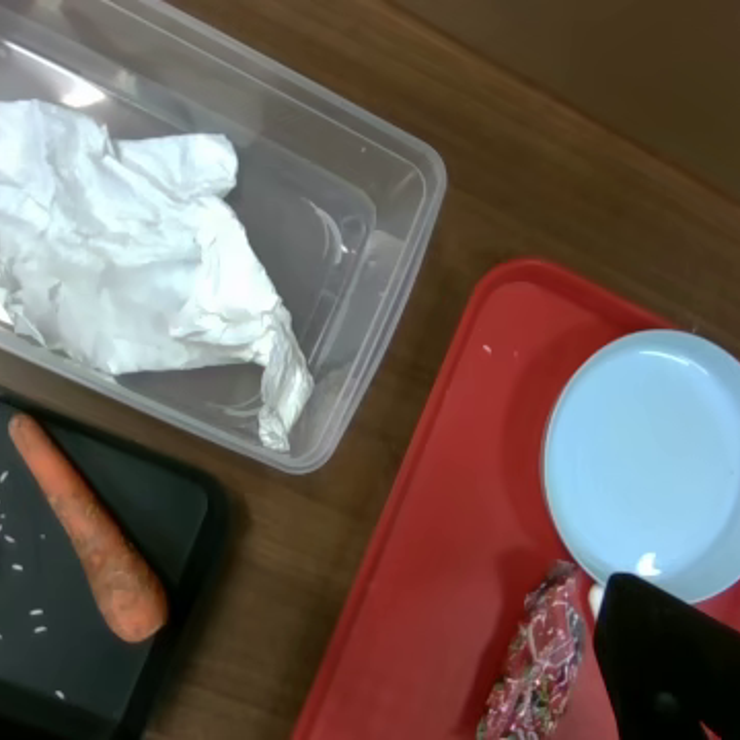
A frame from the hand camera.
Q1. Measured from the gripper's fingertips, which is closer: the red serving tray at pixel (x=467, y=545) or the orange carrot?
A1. orange carrot

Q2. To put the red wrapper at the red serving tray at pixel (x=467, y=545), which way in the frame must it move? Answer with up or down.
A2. up

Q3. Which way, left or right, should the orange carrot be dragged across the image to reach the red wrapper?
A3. right

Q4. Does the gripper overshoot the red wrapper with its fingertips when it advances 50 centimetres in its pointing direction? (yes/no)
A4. Yes.

